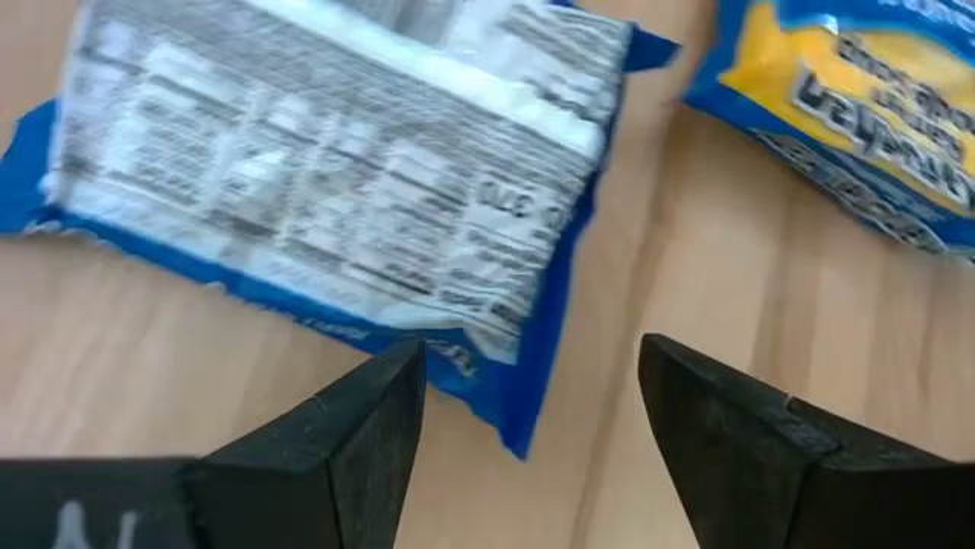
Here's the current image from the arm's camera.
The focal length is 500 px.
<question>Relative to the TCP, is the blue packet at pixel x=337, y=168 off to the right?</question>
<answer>no</answer>
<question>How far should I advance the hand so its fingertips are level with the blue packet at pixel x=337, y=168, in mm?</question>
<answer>It's 7 mm.</answer>
